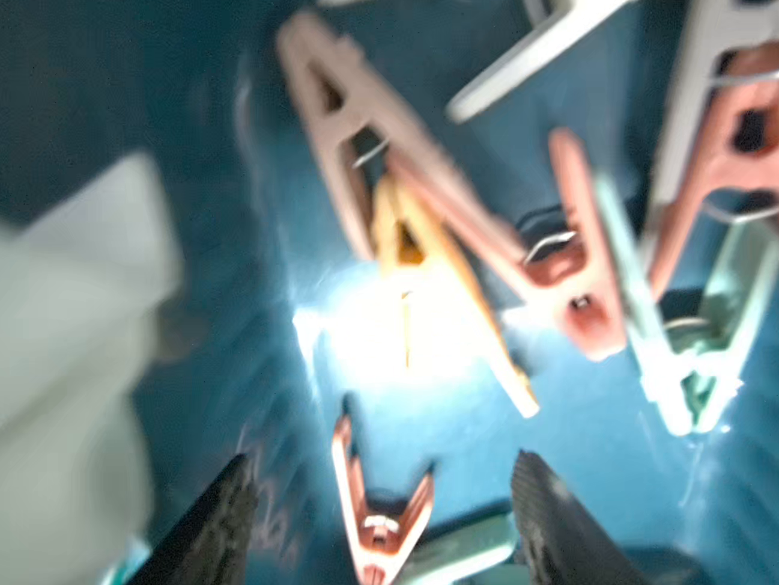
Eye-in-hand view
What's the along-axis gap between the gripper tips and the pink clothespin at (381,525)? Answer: 3.3 centimeters.
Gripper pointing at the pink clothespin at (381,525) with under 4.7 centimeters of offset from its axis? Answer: No.
